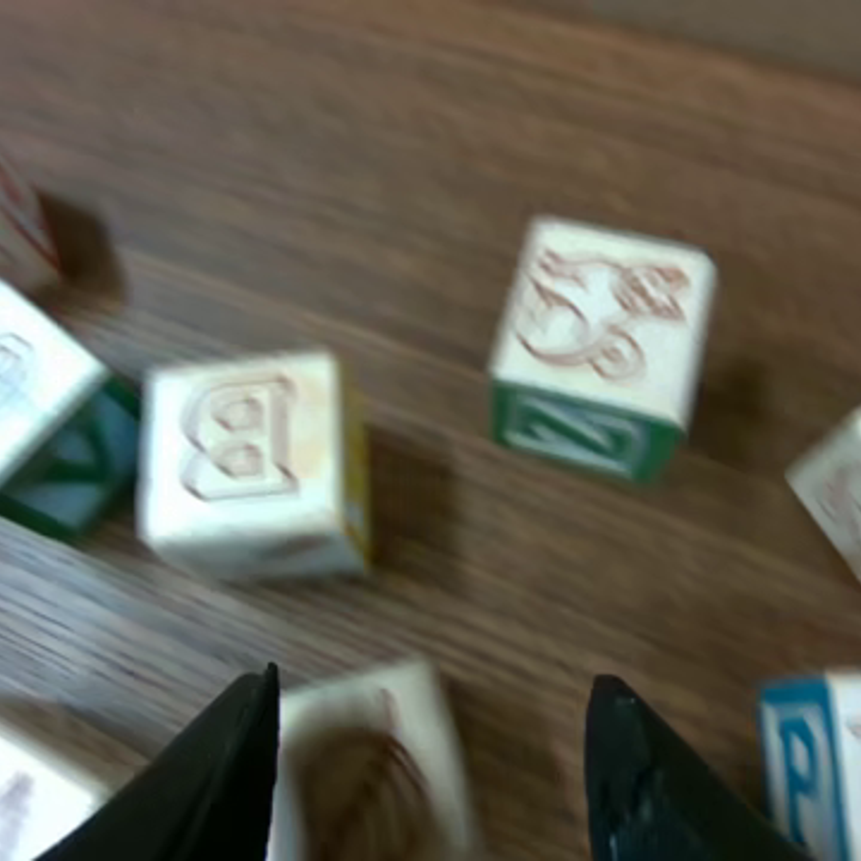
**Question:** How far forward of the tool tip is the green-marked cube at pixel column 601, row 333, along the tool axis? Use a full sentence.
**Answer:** The forward distance from the fingertips along the tool axis to the green-marked cube at pixel column 601, row 333 is 4.5cm.

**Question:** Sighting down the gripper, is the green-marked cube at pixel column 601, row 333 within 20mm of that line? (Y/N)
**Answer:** N

